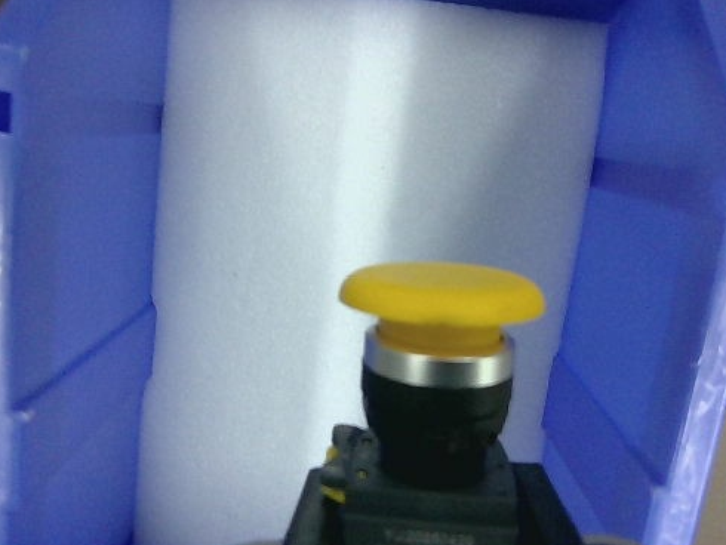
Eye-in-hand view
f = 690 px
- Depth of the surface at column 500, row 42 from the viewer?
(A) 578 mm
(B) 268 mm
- (B)
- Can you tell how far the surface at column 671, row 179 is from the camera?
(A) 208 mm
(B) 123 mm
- (A)
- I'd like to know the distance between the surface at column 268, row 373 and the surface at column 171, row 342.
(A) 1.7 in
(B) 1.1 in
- (A)
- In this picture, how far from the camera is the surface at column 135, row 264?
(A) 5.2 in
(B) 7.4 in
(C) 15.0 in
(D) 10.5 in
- (D)
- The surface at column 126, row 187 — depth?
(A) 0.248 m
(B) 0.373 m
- (A)
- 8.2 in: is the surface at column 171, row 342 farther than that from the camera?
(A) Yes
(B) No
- (A)
